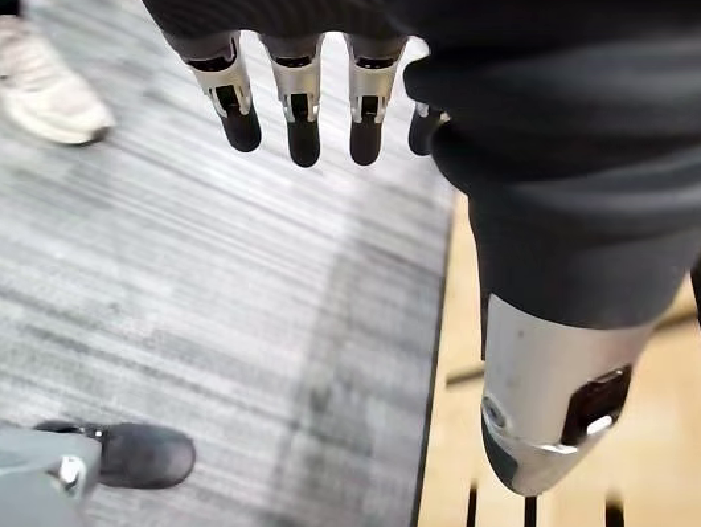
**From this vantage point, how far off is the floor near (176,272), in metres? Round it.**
0.62m

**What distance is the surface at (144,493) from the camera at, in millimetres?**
496mm

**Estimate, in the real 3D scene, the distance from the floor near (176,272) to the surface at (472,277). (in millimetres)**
466mm

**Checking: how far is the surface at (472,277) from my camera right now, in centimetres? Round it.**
64cm

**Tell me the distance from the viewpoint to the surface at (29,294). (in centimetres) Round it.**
54cm

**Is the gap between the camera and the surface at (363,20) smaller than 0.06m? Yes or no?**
no

